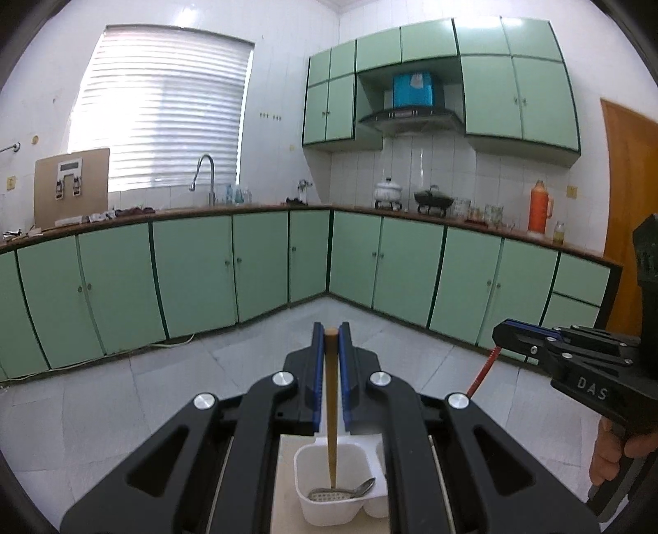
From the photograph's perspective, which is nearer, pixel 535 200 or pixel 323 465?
pixel 323 465

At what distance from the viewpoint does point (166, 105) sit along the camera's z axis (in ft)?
4.184

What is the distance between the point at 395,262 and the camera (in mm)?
1701

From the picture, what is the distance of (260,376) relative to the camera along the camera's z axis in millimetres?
1158

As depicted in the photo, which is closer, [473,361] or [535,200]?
[535,200]

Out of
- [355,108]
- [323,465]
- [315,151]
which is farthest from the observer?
[315,151]

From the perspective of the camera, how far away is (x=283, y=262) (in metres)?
1.773

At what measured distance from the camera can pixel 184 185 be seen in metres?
1.592

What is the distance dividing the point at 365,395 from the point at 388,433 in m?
0.018

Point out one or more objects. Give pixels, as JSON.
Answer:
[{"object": "plain wooden chopstick", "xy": [331, 411]}, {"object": "white plastic utensil holder", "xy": [333, 499]}]

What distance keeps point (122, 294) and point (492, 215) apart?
2127 mm

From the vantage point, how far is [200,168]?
5.396 feet

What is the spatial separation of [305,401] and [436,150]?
2235 millimetres

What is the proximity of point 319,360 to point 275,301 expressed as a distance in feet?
5.786

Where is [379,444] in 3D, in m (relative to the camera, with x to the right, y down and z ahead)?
(0.052, 0.185, 0.217)

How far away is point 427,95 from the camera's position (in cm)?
147.8

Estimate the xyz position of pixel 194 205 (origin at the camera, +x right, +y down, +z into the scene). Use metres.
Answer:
(-1.043, -0.492, 1.695)

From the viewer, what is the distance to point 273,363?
4.188 ft
